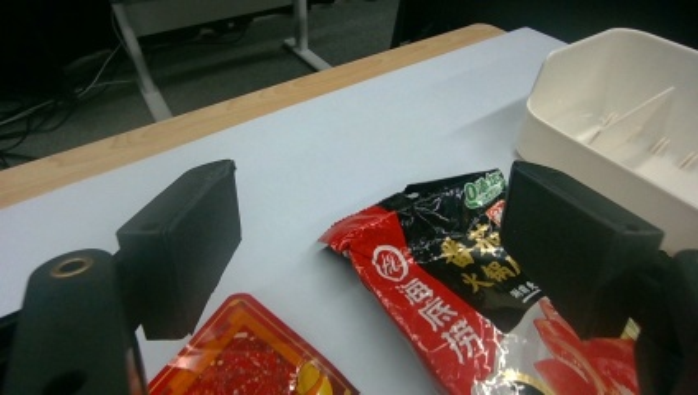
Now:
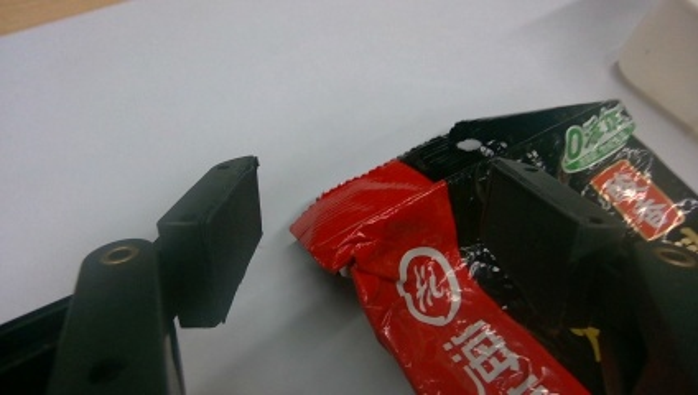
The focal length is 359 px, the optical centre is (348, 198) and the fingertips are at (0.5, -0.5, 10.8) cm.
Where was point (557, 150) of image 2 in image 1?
[461, 196]
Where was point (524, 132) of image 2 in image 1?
[442, 187]
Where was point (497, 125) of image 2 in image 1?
[429, 185]
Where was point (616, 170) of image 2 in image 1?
[498, 205]
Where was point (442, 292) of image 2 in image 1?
[396, 266]
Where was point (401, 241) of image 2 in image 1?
[374, 240]
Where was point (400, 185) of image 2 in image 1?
[374, 215]
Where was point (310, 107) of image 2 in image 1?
[326, 182]
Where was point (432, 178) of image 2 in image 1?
[390, 211]
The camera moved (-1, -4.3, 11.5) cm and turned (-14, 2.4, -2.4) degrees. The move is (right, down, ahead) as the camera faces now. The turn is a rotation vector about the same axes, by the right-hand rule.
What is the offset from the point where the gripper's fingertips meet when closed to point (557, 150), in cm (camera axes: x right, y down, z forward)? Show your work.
In image 1: (461, 196)
Lens distortion: small
With the camera's turn undone = (461, 196) rotated by (14, -2.4, 2.4) degrees = (450, 112)
Shift in x = 450 - 557 = -107 px
Pixels from centre = 450 - 348 = 102 px
Depth = (focal length * move right - pixels from centre * move ahead) / shift = (359 * (-1) - 102 * 11.5) / (-107) = (-359 - 1173) / (-107) = -1532 / (-107) = 14.3 cm
Right of the camera = (x - centre x) * depth / focal length = (557 - 348) * 14.3 / 359 = 8.3 cm
Down from the camera = (y - centre y) * depth / focal length = (150 - 198) * 14.3 / 359 = -1.9 cm
Offset = (right, down, depth) - fingertips = (8.3, -1.9, 14.3) - (0.5, -0.5, 10.8) = (7.8, -1.4, 3.5) cm
Between the fingers? no
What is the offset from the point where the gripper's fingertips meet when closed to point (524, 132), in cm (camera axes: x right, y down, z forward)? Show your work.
In image 1: (442, 187)
Lens distortion: small
With the camera's turn undone = (442, 187) rotated by (14, -2.4, 2.4) degrees = (431, 101)
Shift in x = 431 - 524 = -93 px
Pixels from centre = 431 - 348 = 83 px
Depth = (focal length * move right - pixels from centre * move ahead) / shift = (359 * (-1) - 83 * 11.5) / (-93) = (-359 - 954.5) / (-93) = -1313.5 / (-93) = 14.1 cm
Right of the camera = (x - centre x) * depth / focal length = (524 - 348) * 14.1 / 359 = 6.9 cm
Down from the camera = (y - centre y) * depth / focal length = (132 - 198) * 14.1 / 359 = -2.6 cm
Offset = (right, down, depth) - fingertips = (6.9, -2.6, 14.1) - (0.5, -0.5, 10.8) = (6.4, -2.1, 3.3) cm
Between the fingers? no
